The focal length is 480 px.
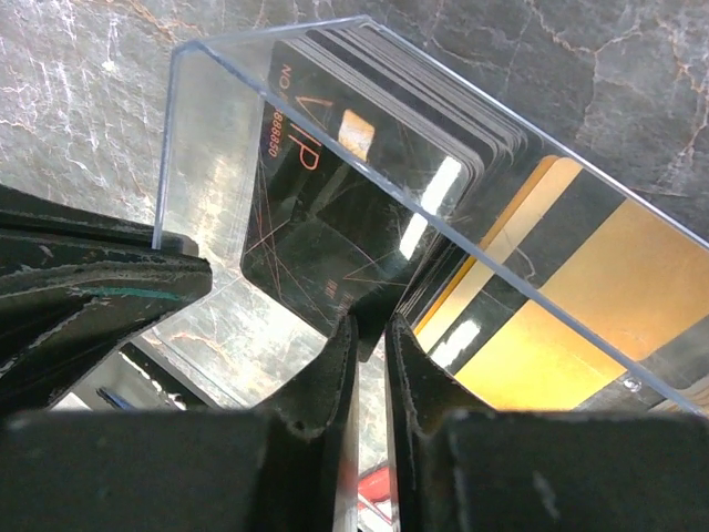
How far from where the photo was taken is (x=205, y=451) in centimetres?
3.2

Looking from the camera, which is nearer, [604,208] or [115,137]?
[604,208]

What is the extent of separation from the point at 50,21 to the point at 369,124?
6.69 inches

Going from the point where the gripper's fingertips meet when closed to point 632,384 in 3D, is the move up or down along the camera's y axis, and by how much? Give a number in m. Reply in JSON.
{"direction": "down", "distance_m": 0.018}

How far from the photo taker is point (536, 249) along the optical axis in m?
0.128

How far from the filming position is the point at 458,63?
0.125 meters

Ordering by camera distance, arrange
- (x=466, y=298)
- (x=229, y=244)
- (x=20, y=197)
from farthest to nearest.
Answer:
(x=229, y=244) → (x=466, y=298) → (x=20, y=197)

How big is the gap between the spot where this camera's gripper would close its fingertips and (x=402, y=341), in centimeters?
3.6

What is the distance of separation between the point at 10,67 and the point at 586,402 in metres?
0.284

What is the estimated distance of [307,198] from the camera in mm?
135

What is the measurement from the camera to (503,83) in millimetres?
121

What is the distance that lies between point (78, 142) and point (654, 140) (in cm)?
23.8

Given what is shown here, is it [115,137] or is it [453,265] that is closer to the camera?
[453,265]

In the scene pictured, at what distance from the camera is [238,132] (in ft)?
0.580

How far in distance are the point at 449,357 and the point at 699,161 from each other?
0.096 meters

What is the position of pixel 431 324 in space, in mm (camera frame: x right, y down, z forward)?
(27, 20, 164)

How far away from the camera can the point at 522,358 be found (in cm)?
15.3

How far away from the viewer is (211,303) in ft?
0.791

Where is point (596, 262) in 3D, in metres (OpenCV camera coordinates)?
(0.064, -0.001, 0.123)

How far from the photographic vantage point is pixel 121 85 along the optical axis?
19.6 cm

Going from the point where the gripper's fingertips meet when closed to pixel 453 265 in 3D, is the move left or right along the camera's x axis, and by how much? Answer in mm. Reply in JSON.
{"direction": "right", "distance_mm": 24}

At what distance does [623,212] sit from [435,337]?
0.242 ft

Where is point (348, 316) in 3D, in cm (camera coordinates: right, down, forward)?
(-0.2, 1.4, 13.7)

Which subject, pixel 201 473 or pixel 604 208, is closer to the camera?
pixel 201 473

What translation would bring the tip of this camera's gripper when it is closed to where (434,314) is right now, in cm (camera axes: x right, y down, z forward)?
(2.1, -0.1, 1.1)

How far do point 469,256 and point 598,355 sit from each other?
0.049 meters

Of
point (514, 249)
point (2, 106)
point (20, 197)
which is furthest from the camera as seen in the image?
point (2, 106)
